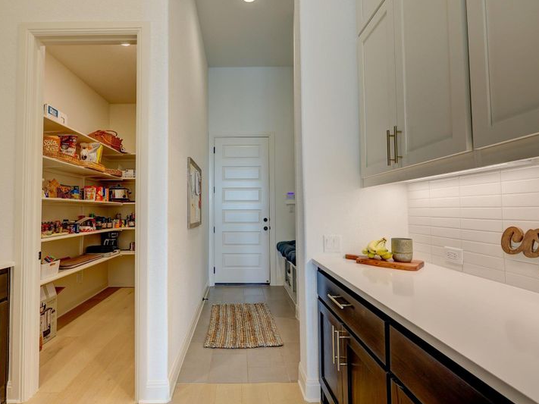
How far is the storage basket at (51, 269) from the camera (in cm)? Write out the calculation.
Edge pixels: (45, 261), (45, 279)
Real span ≈ 15.5 cm
Apparent span = 279 - 261 = 18 px
Focal length ≈ 280 px
Distance = focal length · real span / apparent span = 280 · 15.5 / 18 = 241.1 cm
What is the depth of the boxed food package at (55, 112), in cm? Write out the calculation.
Edge pixels: (43, 109), (67, 120)
Real span ≈ 23.0 cm
Apparent span = √((67 - 43)² + (120 - 109)²) = 26 px
Distance = focal length · real span / apparent span = 280 · 23.0 / 26 = 247.7 cm
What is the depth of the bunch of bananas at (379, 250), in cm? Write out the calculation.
Edge pixels: (362, 252), (391, 252)
Real span ≈ 16.1 cm
Apparent span = 391 - 362 = 29 px
Distance = focal length · real span / apparent span = 280 · 16.1 / 29 = 155.4 cm
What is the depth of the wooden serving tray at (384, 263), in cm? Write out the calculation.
Edge pixels: (345, 258), (424, 265)
Real span ≈ 40.0 cm
Apparent span = √((424 - 345)² + (265 - 258)²) = 79 px
Distance = focal length · real span / apparent span = 280 · 40.0 / 79 = 141.8 cm
